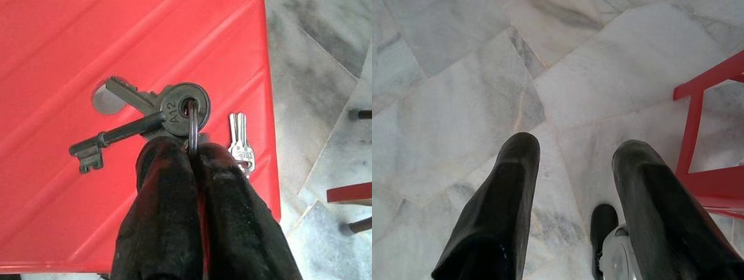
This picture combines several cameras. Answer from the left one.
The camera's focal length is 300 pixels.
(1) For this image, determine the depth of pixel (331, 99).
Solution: Looks like 30.4 inches.
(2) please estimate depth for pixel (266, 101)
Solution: I'd say 10.2 inches.
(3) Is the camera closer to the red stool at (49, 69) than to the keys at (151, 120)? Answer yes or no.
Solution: no
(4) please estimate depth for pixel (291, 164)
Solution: Roughly 28.7 inches.
